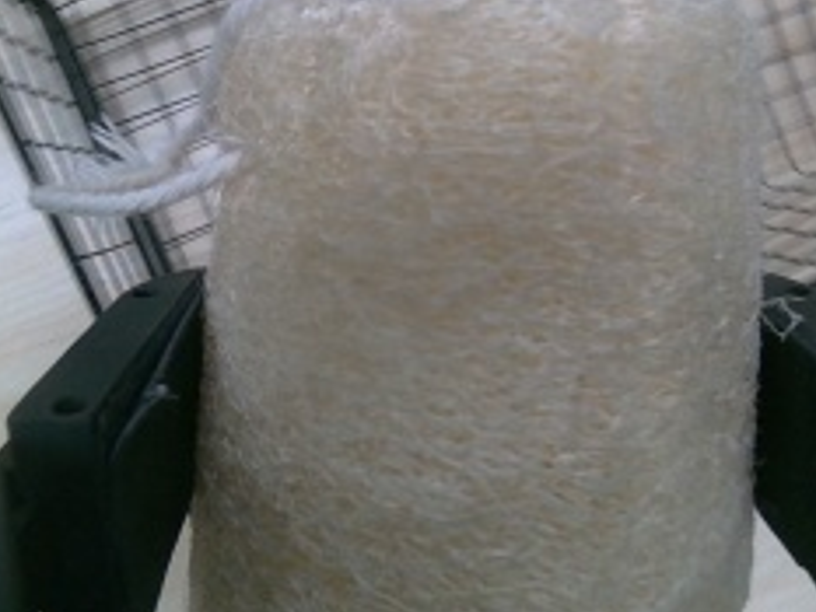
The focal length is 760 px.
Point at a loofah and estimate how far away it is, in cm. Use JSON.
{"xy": [481, 323], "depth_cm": 7.0}
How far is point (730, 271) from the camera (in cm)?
7.5
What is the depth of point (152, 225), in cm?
23.8
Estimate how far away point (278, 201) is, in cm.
7.5
